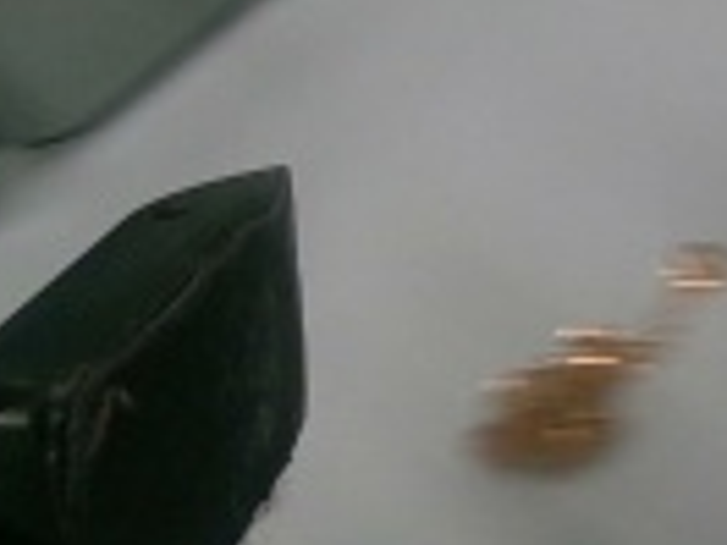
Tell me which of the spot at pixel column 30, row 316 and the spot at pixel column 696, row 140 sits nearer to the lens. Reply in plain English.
In this photo, of the spot at pixel column 30, row 316 and the spot at pixel column 696, row 140, the one closer to the camera is the spot at pixel column 30, row 316.
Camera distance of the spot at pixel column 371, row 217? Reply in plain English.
The spot at pixel column 371, row 217 is at a depth of 176 mm.
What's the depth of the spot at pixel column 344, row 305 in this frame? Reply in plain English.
Looking through the camera, the spot at pixel column 344, row 305 is about 170 mm away.
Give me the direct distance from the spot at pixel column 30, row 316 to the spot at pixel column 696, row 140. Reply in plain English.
From the spot at pixel column 30, row 316 to the spot at pixel column 696, row 140 it is 111 mm.
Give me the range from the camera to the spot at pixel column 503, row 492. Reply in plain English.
The camera's distance to the spot at pixel column 503, row 492 comes out to 148 mm.
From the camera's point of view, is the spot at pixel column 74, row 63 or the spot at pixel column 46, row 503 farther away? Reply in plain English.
In this photo, of the spot at pixel column 46, row 503 and the spot at pixel column 74, row 63, the more distant one is the spot at pixel column 74, row 63.
